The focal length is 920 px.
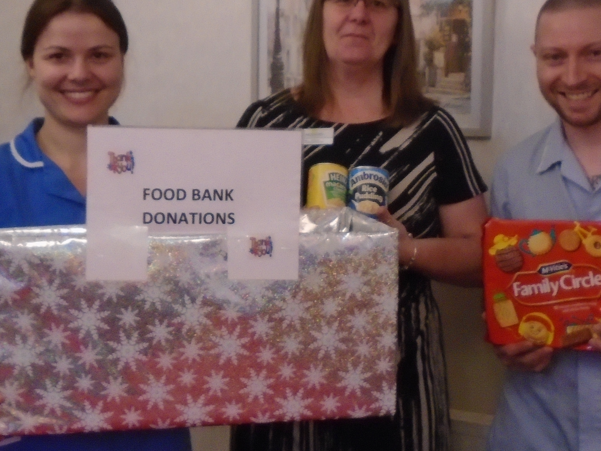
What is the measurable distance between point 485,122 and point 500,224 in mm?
813

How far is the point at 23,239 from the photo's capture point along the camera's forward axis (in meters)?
1.20

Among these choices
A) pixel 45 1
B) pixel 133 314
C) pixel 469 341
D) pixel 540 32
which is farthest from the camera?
pixel 469 341

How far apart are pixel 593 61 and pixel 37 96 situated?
4.57ft

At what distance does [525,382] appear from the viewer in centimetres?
179

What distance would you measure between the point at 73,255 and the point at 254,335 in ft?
0.87

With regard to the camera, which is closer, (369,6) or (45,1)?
(45,1)

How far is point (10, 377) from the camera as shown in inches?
47.6

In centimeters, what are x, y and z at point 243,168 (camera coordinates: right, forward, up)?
(-8, 126, 8)

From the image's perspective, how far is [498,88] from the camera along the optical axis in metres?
2.32

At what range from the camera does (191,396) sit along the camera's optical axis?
1247 millimetres

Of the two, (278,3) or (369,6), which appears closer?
(369,6)

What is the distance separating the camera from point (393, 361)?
1.30 metres

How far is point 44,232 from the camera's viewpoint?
1.21 meters

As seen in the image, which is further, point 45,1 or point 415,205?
point 415,205

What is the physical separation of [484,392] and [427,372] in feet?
1.97

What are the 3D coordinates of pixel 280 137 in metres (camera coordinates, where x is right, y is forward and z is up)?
(-0.03, 1.27, 0.12)

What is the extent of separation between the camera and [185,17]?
2.77 meters

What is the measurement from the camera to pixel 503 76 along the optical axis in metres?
2.31

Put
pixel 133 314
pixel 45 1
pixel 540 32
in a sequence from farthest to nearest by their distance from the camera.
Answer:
pixel 540 32
pixel 45 1
pixel 133 314

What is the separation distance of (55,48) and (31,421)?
0.57 meters

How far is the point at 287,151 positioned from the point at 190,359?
31 cm

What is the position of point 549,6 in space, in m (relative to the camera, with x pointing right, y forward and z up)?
(0.47, 1.73, 0.42)
